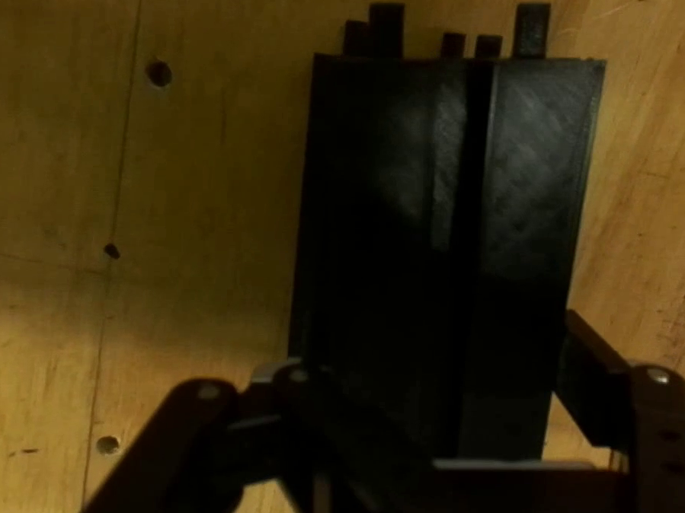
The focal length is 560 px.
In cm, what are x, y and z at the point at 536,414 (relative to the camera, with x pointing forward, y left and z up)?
(15.7, -5.4, -4.4)

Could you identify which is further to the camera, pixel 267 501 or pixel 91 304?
pixel 267 501

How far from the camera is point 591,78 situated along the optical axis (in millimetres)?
133

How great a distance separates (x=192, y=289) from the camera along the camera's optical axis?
0.23 metres

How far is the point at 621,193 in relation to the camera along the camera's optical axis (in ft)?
0.73

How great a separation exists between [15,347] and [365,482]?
0.20 metres

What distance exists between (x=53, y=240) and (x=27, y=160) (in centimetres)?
3.1

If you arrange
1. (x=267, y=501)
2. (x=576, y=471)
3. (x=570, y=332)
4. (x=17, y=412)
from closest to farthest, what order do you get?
(x=576, y=471) < (x=570, y=332) < (x=17, y=412) < (x=267, y=501)

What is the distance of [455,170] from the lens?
0.466ft

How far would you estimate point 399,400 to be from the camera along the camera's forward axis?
0.16 meters

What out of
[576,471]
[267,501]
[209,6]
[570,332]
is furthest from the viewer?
[267,501]

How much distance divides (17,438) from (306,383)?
0.19 m

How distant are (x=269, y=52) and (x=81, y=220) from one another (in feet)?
0.31

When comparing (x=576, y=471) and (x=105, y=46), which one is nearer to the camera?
(x=576, y=471)

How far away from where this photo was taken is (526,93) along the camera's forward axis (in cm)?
13.4

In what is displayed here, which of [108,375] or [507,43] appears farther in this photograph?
[108,375]

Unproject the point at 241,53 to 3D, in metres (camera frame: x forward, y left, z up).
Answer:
(0.199, 0.036, 0.072)

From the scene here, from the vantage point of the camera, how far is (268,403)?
118 millimetres

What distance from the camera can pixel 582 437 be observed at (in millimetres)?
258

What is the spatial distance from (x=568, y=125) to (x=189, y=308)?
15.8 cm

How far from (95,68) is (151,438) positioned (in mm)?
150

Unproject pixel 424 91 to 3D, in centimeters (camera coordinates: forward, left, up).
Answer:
(13.8, -2.0, 4.0)

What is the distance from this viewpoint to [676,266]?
0.23 meters
